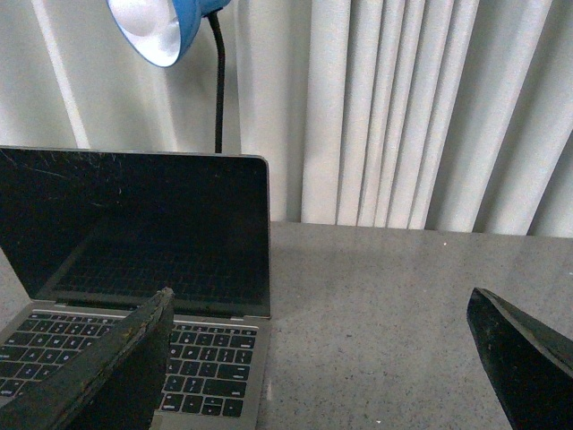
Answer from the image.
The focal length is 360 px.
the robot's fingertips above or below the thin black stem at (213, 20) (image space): below
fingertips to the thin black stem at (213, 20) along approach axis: 409 millimeters
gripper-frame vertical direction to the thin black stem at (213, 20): up
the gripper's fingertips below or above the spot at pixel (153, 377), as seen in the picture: above
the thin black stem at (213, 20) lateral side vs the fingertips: left
